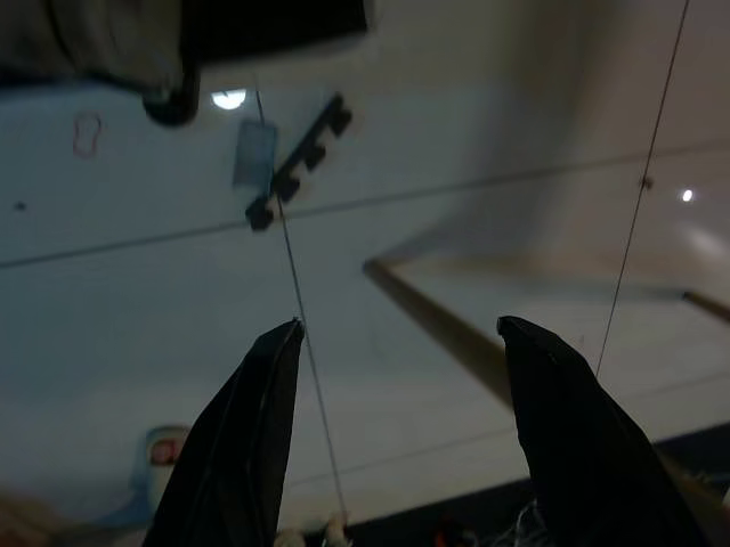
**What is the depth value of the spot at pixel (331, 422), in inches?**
35.2 in

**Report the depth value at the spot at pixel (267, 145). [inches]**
24.8 in

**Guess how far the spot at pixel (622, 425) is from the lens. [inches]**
3.1 in

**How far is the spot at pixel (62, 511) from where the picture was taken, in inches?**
34.2 in

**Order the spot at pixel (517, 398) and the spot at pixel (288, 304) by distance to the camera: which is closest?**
The spot at pixel (517, 398)

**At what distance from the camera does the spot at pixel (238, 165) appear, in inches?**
25.0 in

